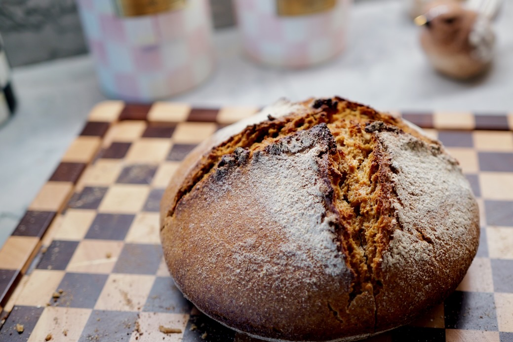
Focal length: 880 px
Input: From where this photo was taken, how far away is the round bread loaf near x=319, y=224 in cm? Format: JSON
Output: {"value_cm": 58.4}
